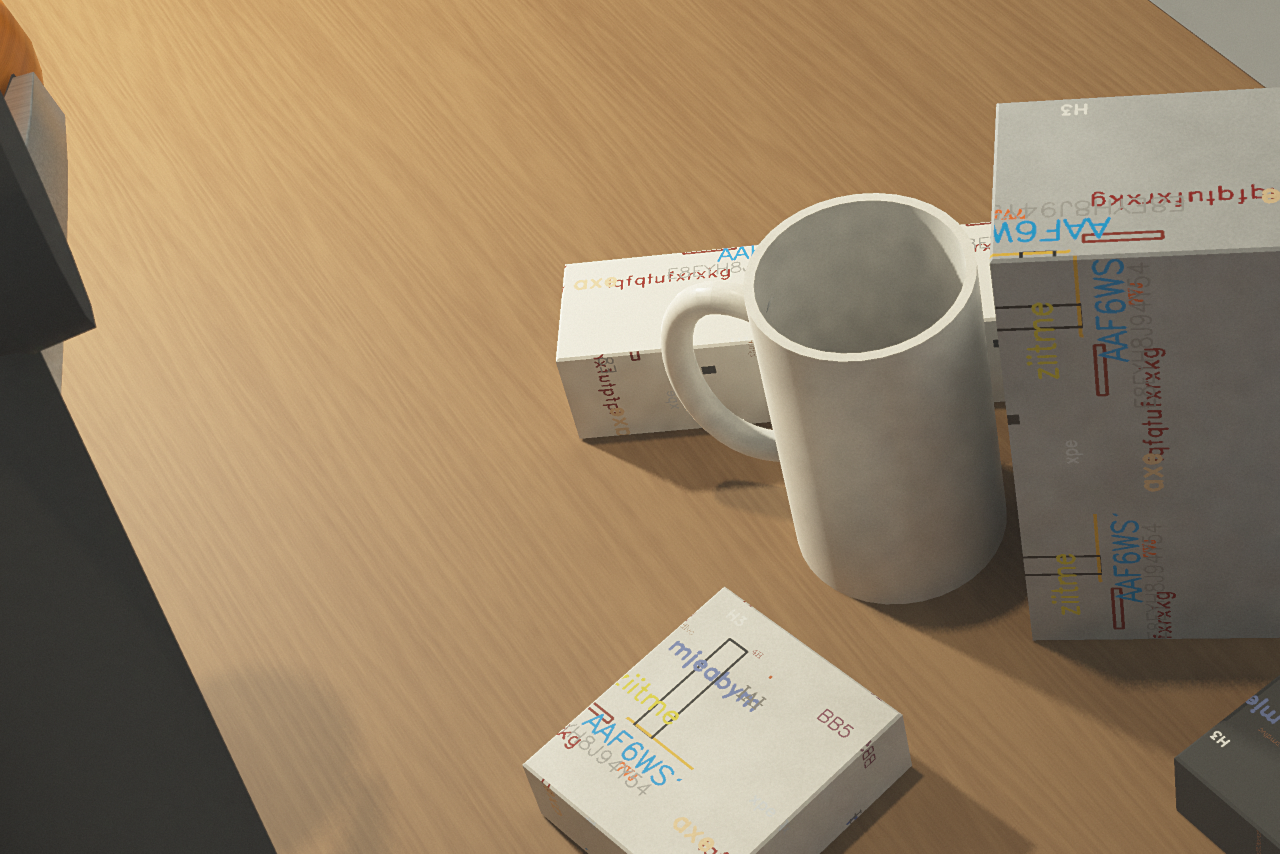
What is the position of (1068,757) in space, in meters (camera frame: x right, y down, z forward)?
(0.123, 0.095, 0.707)

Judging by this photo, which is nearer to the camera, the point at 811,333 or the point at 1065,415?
the point at 1065,415

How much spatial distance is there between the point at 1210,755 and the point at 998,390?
16.8 cm

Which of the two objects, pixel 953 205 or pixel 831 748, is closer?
pixel 831 748

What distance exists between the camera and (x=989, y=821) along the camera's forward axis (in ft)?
2.29

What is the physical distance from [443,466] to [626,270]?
0.295 feet

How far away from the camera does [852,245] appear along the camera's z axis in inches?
28.65

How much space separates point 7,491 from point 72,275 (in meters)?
0.04

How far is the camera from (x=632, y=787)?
69.5 cm

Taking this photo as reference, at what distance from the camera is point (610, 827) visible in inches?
27.08

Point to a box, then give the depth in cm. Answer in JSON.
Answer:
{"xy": [721, 747], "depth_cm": 69.9}

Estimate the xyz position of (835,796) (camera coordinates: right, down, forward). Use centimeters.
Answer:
(5.5, 10.3, 69.1)

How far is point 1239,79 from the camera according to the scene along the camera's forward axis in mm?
879

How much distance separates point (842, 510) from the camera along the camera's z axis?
72.6cm

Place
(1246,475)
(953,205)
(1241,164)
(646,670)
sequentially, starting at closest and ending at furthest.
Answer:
1. (1241,164)
2. (1246,475)
3. (646,670)
4. (953,205)

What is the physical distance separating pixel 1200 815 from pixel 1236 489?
90mm

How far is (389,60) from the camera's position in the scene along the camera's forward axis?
0.98m

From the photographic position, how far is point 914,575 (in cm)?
74.4
